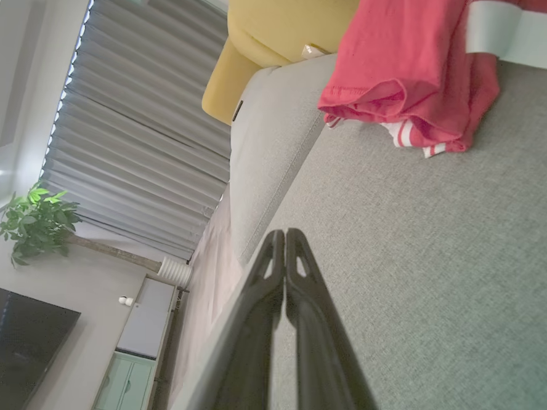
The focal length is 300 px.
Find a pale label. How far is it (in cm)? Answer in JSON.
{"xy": [528, 32], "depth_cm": 15.1}
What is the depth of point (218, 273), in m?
2.363
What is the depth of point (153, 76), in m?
3.384
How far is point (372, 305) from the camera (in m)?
0.193
